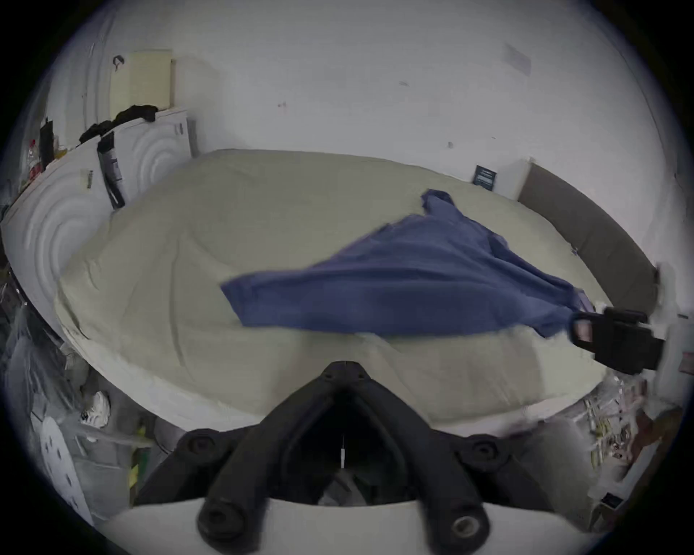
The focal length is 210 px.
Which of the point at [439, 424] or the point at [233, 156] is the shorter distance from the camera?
the point at [439, 424]

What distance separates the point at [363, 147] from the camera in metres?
1.007 m

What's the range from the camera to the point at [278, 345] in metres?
0.218 m

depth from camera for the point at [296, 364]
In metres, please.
0.207 m

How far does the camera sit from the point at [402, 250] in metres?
0.352 m

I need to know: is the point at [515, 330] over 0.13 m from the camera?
yes

